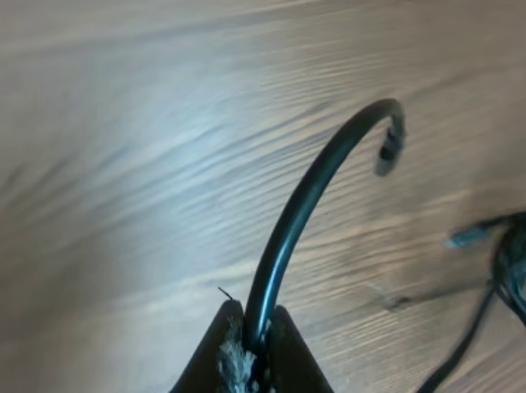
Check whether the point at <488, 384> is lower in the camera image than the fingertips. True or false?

true

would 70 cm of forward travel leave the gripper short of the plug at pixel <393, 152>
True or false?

false

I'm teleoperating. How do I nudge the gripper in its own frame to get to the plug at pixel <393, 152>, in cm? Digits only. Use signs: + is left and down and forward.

[-12.8, 11.3, 33.6]

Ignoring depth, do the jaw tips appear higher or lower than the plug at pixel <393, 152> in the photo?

lower

